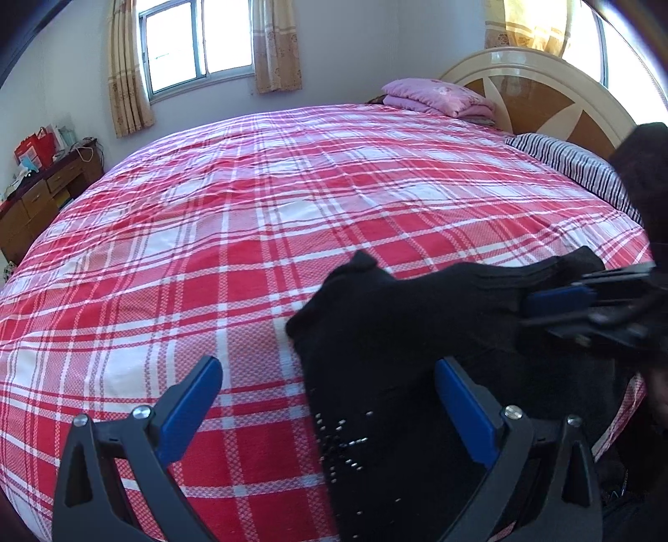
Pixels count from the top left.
<question>Which one is less deep in the scene, the folded pink blanket near [438, 98] or the black pants near [418, 366]?</question>
<answer>The black pants</answer>
<question>I'm wondering how far the black pants near [418, 366] is from the folded pink blanket near [438, 98]. I need it in centimetres.</question>
<answer>122.8 centimetres</answer>
<question>is the camera less than 13 centimetres away from the spot at [381, 218]
Yes or no?</question>
<answer>No</answer>
<question>Tell me how far into the scene the red-and-white plaid cover near [233, 233] sits, measured from the camera. I need it in centimetres.</question>
<answer>23.1 centimetres</answer>
